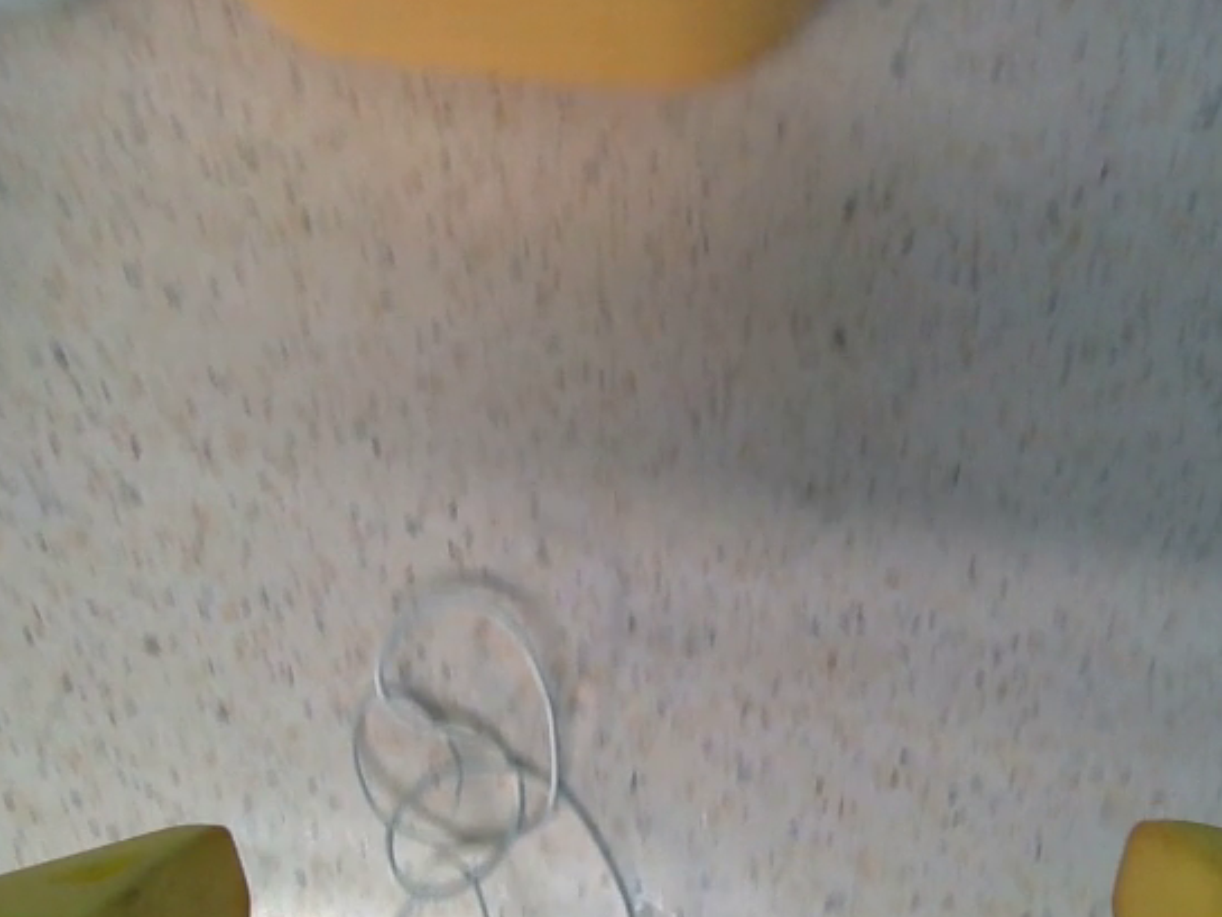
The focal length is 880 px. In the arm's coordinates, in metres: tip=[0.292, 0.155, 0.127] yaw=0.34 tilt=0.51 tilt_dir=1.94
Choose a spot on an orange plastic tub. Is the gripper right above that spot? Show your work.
Orange plastic tub: at (579, 41)
Where the gripper would land: (683, 718)
Gap right in the image ≈ -0.019 m
Gap up in the image ≈ 0.139 m
Image right, in the arm's axes = (cos(yaw), sin(yaw)) = (cos(0.34), sin(0.34)) = (0.943, 0.333)
Image up, in the arm's axes = (-sin(yaw), cos(yaw)) = (-0.333, 0.943)
Move = gap right * image right + gap up * image up = -0.019 * (0.943, 0.333) + 0.139 * (-0.333, 0.943) = (-0.064, 0.125) m
Goal = tip + move = (0.292, 0.155) + (-0.064, 0.125) = (0.228, 0.280) m
Length of the move = sqrt((-0.064)^2 + 0.125^2) = 0.140 m
Lined up (within 0.02 m)? 0.140 >= 0.02, so no
